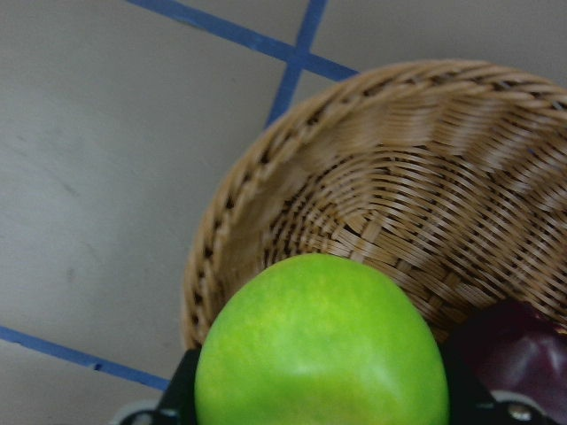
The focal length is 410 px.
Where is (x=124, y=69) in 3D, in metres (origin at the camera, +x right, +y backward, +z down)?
(-0.095, -0.244, -0.085)

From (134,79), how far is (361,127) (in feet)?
0.450

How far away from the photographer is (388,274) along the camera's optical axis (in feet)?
0.863

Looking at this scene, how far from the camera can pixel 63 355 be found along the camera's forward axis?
0.285m

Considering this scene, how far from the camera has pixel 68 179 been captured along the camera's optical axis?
258 mm

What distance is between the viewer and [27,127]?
251 millimetres

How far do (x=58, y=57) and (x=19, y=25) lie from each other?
2.8cm

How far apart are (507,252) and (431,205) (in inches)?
2.31

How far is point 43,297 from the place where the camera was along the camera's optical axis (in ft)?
0.903

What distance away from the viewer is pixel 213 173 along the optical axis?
0.257 meters

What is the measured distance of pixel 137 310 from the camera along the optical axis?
10.93 inches

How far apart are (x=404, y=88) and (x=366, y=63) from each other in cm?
6.9

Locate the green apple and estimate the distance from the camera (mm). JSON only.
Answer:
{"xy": [321, 346], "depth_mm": 130}

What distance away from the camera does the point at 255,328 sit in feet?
0.442

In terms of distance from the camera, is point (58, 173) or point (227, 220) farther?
point (58, 173)

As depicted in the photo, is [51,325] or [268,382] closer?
[268,382]

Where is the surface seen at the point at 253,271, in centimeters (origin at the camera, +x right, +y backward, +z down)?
(-1.9, -25.1, 3.6)
